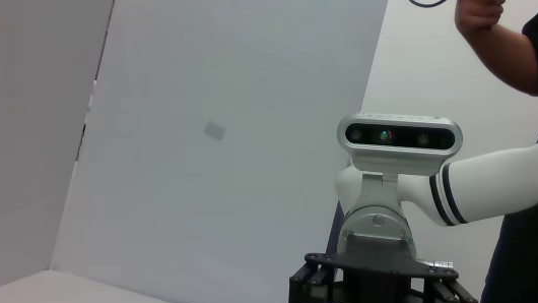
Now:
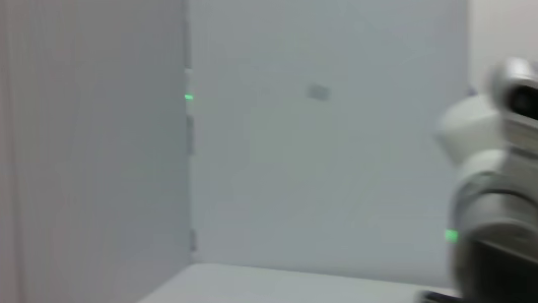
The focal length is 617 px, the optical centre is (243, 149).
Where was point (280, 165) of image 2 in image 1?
[160, 191]
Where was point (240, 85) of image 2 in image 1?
[140, 106]
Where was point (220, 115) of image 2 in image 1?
[114, 130]
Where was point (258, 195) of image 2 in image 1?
[131, 216]
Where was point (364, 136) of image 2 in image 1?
[245, 183]
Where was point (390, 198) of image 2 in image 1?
[254, 246]
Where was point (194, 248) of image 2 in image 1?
[53, 255]
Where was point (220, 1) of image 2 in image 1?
[141, 22]
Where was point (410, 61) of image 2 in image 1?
[301, 124]
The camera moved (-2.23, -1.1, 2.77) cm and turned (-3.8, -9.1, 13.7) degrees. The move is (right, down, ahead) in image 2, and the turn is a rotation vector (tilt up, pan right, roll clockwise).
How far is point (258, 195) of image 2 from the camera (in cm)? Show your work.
Same point in image 1: (131, 216)
Lens distortion: small
With the camera's turn undone = (131, 216) rotated by (3.8, 9.1, -13.7) degrees = (243, 187)
Parallax in x = 243 - 258 = -15 px
Pixels from centre = 243 - 243 = 0 px
Depth = (focal length * move right - pixels from centre * move ahead) / parallax = (617 * (-2.23) - 0 * 2.77) / (-15) = (-1375.91 - 0) / (-15) = -1375.91 / (-15) = 91.7 cm
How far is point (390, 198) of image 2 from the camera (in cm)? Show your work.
Same point in image 1: (254, 246)
Lens distortion: small
With the camera's turn undone = (254, 246) rotated by (3.8, 9.1, -13.7) degrees = (370, 189)
Parallax in x = 370 - 390 = -20 px
Pixels from centre = 370 - 243 = 127 px
Depth = (focal length * move right - pixels from centre * move ahead) / parallax = (617 * (-2.23) - 127 * 2.77) / (-20) = (-1375.91 - 351.79) / (-20) = -1727.7 / (-20) = 86.4 cm
